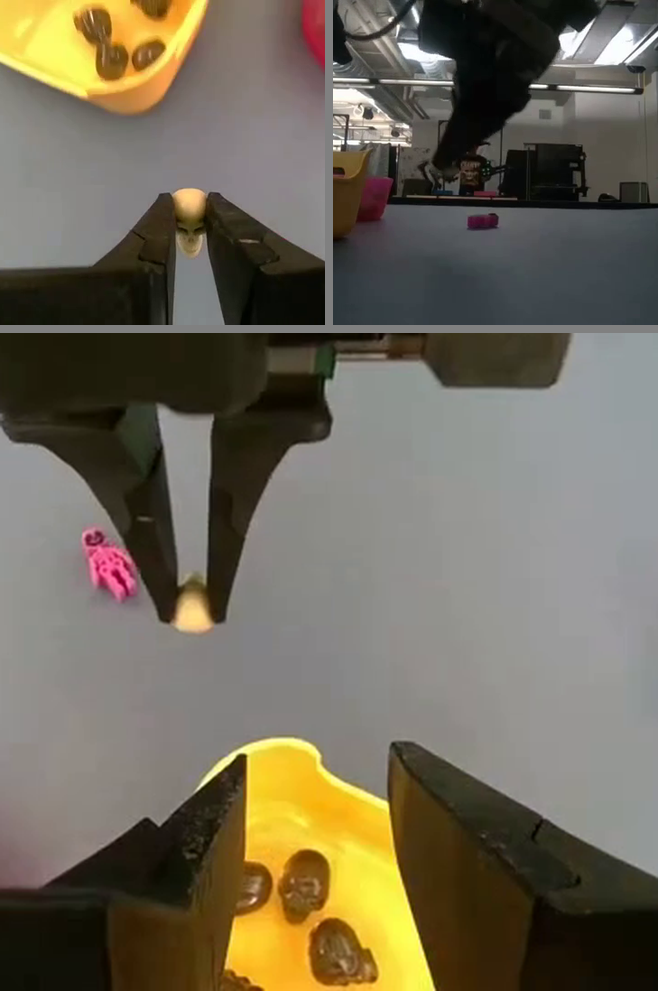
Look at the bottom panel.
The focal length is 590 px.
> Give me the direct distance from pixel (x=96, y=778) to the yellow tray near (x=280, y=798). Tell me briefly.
Roughly 7.4 centimeters in a straight line.
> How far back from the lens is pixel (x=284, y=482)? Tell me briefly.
Depth: 28.9 centimeters.
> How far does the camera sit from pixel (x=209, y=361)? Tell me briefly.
Looks like 8.2 centimeters.
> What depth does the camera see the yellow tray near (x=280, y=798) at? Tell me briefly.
Somewhere near 20.9 centimeters.
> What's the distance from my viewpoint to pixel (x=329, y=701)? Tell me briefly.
Depth: 25.0 centimeters.
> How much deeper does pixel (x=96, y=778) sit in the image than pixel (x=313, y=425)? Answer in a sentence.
It's 7.9 centimeters deeper.
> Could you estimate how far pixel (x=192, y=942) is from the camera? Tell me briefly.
Approximately 5.8 centimeters.
